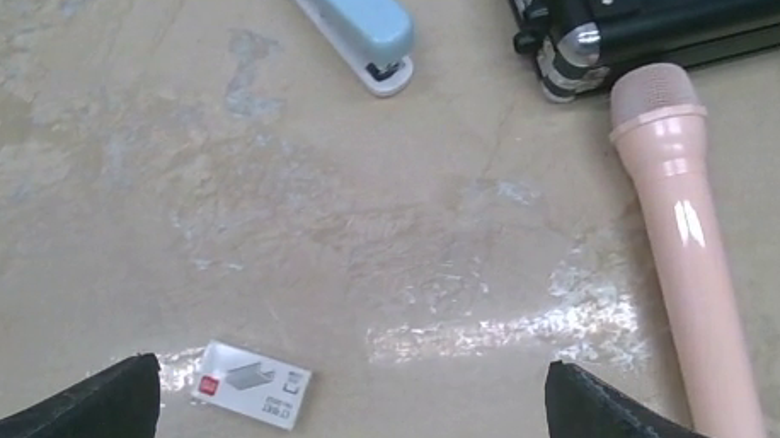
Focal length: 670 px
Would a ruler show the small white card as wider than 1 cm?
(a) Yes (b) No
a
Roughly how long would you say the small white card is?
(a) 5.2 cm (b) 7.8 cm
a
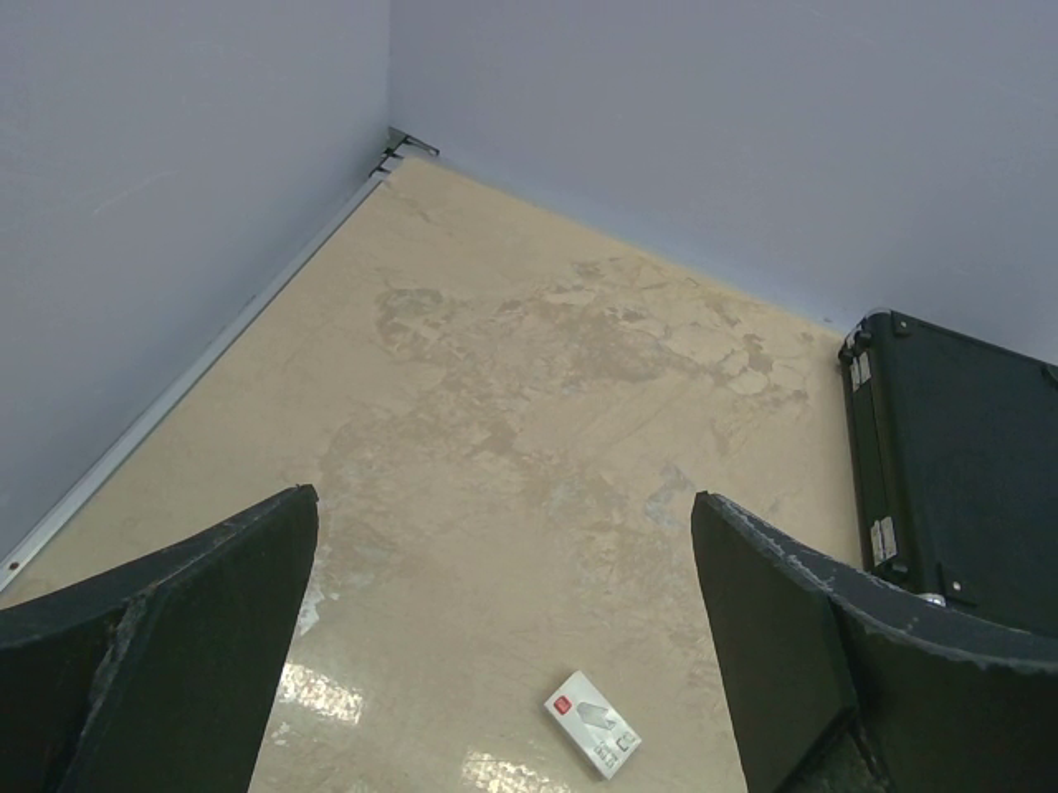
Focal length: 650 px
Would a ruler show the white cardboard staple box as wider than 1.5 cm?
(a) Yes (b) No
a
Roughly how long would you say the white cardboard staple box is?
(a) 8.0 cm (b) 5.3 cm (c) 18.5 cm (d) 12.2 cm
b
